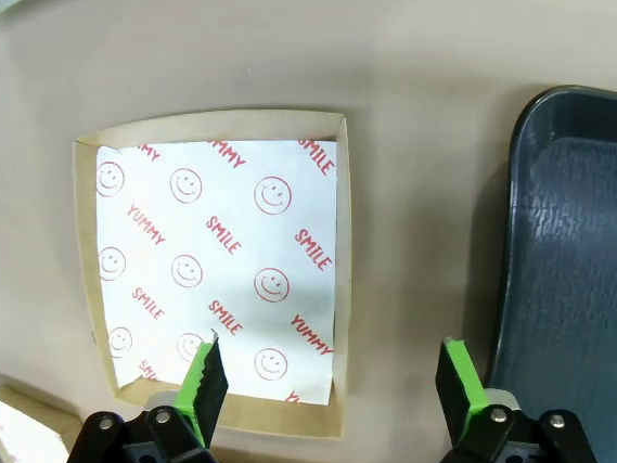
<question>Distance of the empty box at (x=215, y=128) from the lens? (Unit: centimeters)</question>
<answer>16.8cm</answer>
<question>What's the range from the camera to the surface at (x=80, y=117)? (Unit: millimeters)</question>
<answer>197mm</answer>
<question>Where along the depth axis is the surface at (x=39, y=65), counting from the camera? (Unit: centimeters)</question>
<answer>19.7cm</answer>
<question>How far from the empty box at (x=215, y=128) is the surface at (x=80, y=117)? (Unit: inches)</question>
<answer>3.9in</answer>
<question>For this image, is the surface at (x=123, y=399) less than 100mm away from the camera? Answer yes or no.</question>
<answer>no</answer>
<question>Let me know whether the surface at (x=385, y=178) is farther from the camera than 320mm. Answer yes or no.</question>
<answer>no</answer>
